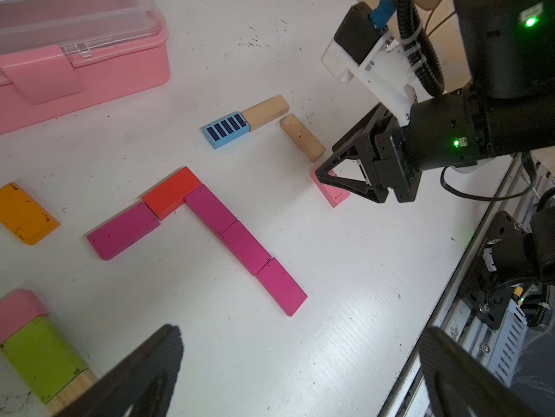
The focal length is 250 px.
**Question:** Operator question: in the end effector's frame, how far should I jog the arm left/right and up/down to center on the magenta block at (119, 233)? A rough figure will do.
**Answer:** It's 19 cm to the left and 6 cm down.

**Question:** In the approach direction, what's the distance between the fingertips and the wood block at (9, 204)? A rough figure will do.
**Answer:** Around 15 cm to go.

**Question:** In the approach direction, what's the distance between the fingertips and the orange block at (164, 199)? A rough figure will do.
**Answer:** Around 19 cm to go.

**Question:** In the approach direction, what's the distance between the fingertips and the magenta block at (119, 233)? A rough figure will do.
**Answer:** Around 15 cm to go.

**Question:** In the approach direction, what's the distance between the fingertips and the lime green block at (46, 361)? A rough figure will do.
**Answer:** Around 6 cm to go.

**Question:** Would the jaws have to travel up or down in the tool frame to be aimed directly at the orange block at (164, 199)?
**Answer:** To aim directly at the orange block at (164, 199), the end effector must shift, in its own frame, down.

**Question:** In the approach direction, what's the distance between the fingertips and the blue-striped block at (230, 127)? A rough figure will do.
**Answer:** Around 28 cm to go.

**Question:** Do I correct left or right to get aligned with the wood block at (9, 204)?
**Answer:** The wood block at (9, 204)? left.

